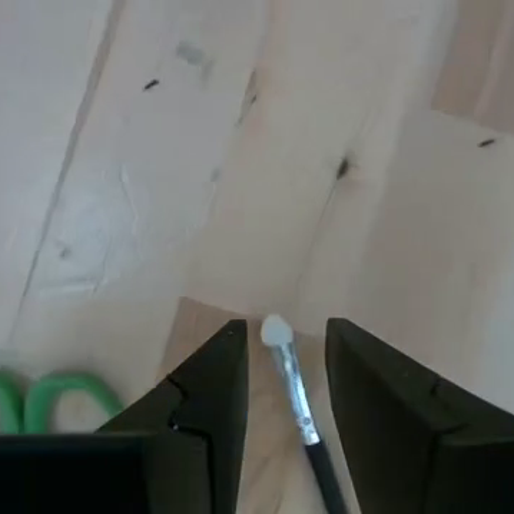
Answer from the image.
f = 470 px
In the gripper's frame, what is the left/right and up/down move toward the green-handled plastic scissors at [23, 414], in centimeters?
left by 7.6 centimeters / down by 3.2 centimeters
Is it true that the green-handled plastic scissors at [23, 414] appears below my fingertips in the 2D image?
yes
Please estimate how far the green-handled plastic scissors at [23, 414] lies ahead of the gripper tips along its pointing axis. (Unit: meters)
0.013 meters
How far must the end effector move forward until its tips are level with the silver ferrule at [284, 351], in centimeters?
2.3 centimeters
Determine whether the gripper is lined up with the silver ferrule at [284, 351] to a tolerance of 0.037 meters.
yes
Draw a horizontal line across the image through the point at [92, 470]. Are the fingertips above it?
yes
